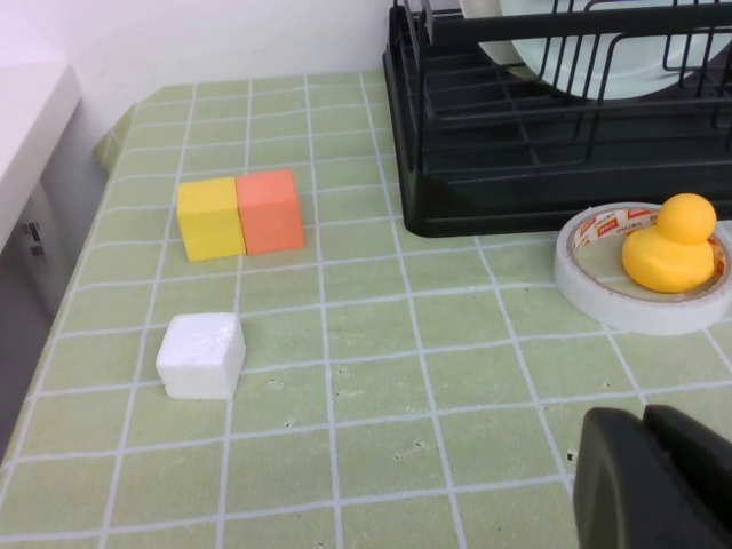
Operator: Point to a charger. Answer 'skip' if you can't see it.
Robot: skip
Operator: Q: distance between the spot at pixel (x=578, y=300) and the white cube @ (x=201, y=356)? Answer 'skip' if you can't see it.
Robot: 8.1 inches
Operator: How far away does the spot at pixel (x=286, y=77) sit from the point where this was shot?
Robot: 26.7 inches
